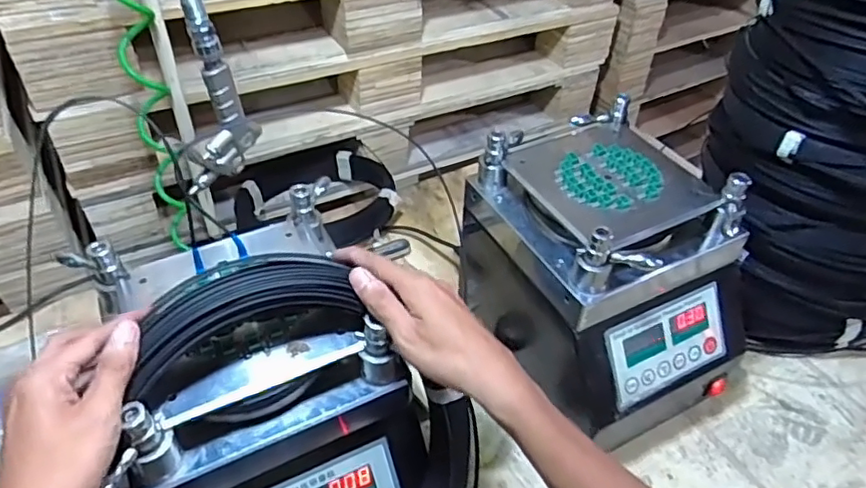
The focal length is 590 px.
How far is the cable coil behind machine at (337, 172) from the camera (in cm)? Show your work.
Edge pixels: (235, 226), (394, 184)
True size ≈ 27.4 cm
Apparent size = √((394 − 235)² + (226 − 184)²) = 164 px
Depth = focal length × true size / apparent size = 590 × 27.4 / 164 = 98.6 cm
